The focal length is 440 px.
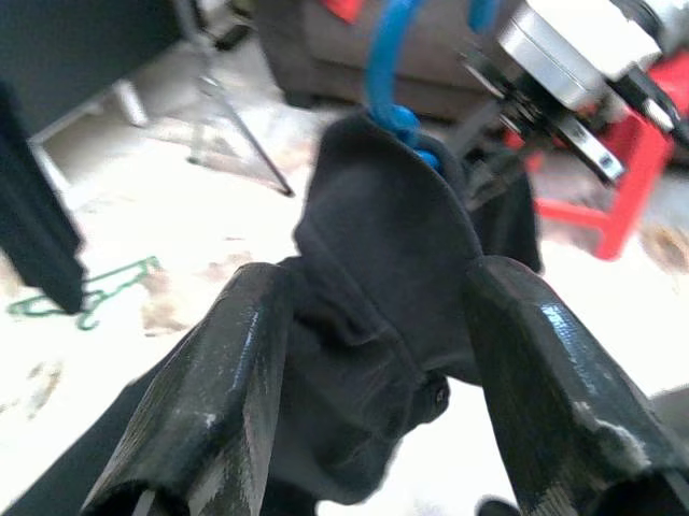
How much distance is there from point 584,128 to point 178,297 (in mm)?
1016

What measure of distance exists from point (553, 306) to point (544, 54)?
0.14m

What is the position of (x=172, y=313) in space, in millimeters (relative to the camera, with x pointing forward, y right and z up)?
(1027, -418, -134)

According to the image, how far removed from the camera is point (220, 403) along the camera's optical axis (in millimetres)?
56

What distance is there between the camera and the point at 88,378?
93.4 centimetres

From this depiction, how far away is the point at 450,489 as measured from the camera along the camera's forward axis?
787 millimetres

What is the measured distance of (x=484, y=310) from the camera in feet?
0.28

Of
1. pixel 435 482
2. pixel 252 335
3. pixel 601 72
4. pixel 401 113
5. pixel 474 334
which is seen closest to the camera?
pixel 252 335

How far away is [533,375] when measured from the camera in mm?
65

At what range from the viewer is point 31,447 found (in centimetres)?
85.0

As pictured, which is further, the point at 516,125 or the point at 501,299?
the point at 516,125

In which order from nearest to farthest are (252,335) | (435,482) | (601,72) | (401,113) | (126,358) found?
(252,335)
(401,113)
(601,72)
(435,482)
(126,358)

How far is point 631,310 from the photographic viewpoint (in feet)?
3.22

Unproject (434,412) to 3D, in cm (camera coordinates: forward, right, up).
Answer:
(21.8, 4.3, -7.8)

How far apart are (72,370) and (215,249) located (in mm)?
422

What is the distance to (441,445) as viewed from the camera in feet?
2.74

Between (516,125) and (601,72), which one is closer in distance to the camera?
(601,72)

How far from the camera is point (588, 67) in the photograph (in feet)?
0.54

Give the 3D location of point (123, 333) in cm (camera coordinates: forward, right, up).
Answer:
(100.0, -52.3, -17.9)

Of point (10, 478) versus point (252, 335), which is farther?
point (10, 478)

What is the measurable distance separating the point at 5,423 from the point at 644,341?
4.435 ft

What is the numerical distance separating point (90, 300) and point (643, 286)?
1333 mm
